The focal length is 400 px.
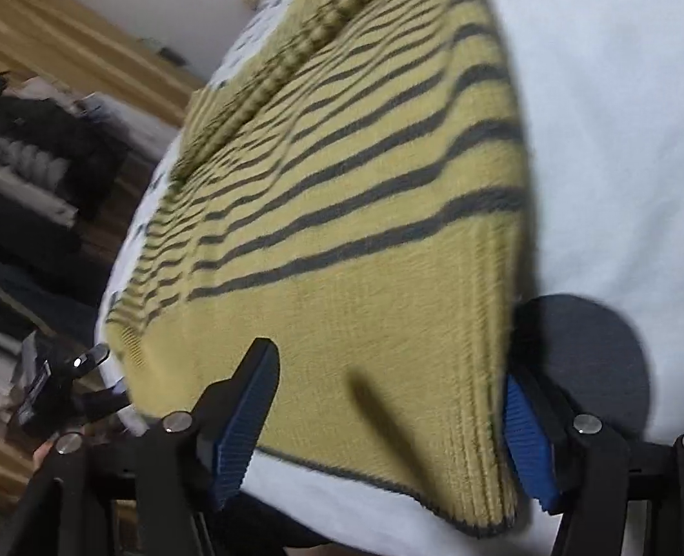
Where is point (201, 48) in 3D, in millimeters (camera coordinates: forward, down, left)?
(1996, -1364, 890)

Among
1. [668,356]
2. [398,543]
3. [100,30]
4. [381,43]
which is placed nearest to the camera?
[668,356]

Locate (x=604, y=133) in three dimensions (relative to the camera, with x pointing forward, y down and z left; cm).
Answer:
(7.7, -3.5, -6.5)

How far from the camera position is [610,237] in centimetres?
7.6

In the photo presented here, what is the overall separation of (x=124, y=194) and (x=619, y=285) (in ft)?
6.863

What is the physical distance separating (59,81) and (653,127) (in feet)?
7.591

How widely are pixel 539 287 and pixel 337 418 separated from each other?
81 millimetres

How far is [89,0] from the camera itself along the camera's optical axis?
156.1 cm

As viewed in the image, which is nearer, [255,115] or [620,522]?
[620,522]

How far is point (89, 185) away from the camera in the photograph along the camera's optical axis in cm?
134.1

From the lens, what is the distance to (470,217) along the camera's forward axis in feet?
0.298

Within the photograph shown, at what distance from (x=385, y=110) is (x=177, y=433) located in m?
0.123

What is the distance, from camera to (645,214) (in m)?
0.068

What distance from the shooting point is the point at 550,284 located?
3.48 inches

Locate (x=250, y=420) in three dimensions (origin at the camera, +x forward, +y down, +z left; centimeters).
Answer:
(9.3, 3.6, 2.3)

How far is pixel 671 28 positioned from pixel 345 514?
0.211 meters

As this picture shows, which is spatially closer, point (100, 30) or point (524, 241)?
point (524, 241)

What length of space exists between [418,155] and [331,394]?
0.084 meters

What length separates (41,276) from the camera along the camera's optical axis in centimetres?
114.6

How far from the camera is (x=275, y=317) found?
161 millimetres

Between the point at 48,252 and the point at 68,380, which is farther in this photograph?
the point at 48,252

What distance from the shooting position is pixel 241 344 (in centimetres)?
18.4

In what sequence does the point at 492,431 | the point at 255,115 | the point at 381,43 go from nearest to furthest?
the point at 492,431
the point at 381,43
the point at 255,115
